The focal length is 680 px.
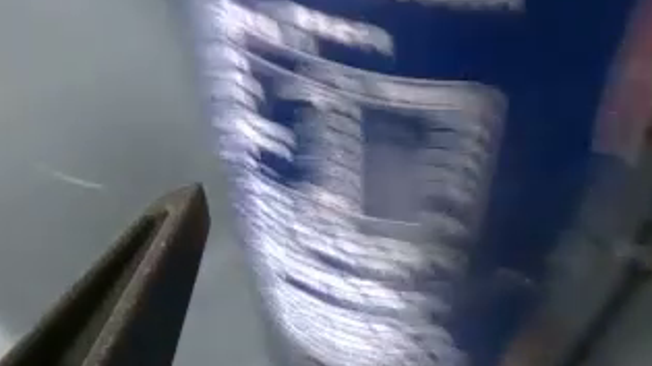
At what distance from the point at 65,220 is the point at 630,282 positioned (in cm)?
22.7

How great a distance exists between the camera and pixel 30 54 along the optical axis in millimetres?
361

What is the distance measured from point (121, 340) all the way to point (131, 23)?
0.309 metres

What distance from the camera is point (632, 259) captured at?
0.247 m

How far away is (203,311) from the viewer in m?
0.256

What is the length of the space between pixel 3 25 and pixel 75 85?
0.067m

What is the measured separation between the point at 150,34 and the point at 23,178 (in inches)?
4.04

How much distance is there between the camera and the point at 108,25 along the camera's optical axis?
37.2 cm

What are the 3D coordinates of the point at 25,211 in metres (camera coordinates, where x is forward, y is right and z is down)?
(0.294, -0.120, 0.012)

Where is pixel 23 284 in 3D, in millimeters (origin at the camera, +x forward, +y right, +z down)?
(270, -112, 39)

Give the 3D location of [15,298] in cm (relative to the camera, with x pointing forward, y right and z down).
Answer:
(26.6, -11.3, 4.4)

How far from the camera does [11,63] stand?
14.10 inches

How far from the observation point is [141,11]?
1.240 feet

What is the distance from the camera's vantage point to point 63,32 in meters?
0.372

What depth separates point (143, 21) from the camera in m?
0.373

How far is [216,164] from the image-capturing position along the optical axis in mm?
300
